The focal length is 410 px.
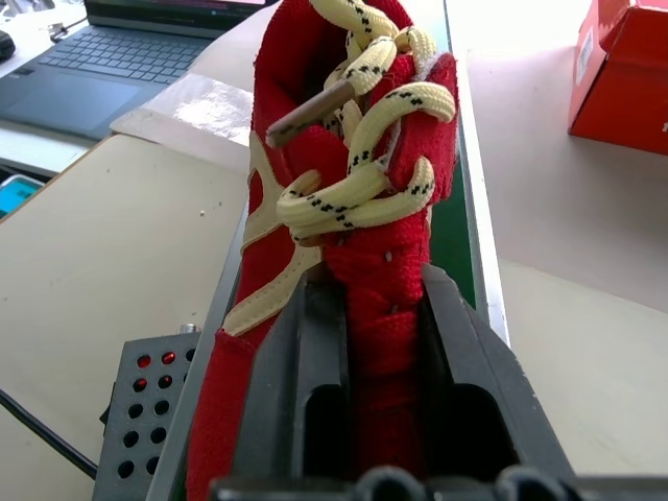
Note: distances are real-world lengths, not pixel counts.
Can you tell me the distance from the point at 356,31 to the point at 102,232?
0.23 metres

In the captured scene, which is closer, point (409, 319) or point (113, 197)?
point (409, 319)

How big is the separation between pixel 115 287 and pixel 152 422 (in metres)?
0.11

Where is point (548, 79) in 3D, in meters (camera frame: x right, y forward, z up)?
(0.178, 0.336, 0.146)

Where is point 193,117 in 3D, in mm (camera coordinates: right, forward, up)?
(-115, 333, 113)

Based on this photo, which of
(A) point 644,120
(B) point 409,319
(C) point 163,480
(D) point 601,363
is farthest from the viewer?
(A) point 644,120

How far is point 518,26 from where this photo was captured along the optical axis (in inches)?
15.82

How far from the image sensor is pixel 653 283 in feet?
0.68

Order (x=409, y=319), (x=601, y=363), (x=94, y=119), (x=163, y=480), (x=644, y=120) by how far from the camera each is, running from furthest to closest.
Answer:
(x=94, y=119)
(x=644, y=120)
(x=601, y=363)
(x=163, y=480)
(x=409, y=319)

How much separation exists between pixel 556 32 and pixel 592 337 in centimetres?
33.9

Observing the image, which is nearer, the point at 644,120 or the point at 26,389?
the point at 26,389

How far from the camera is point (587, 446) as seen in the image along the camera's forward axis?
0.16 m

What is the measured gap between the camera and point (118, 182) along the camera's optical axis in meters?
0.29

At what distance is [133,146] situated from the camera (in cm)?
31.3

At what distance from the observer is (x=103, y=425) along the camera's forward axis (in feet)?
0.59

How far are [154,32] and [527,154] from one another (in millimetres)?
587

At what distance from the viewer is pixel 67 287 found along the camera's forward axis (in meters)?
0.23

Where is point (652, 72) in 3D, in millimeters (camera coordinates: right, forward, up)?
(189, 239, 109)

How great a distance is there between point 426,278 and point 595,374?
0.15 m

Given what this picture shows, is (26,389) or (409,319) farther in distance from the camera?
(26,389)

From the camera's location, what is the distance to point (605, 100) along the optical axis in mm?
263

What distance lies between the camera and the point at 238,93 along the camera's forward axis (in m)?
0.35

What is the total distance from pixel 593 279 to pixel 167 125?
31.5 cm
